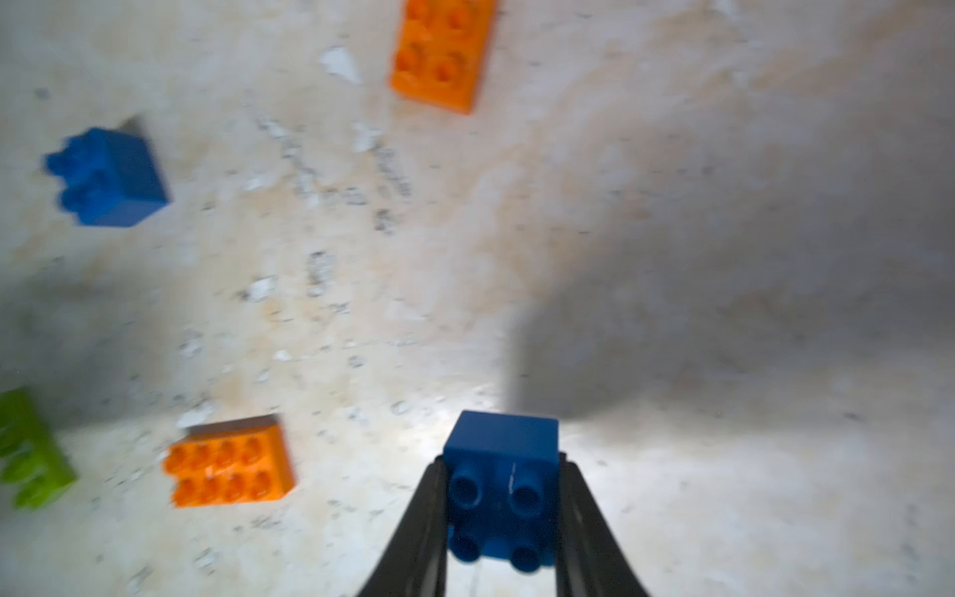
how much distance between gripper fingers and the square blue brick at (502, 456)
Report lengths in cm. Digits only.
2

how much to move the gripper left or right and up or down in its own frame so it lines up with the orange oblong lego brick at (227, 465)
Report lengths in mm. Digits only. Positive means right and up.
(-128, -53)

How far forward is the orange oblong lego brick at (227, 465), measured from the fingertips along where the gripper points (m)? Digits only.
0.05

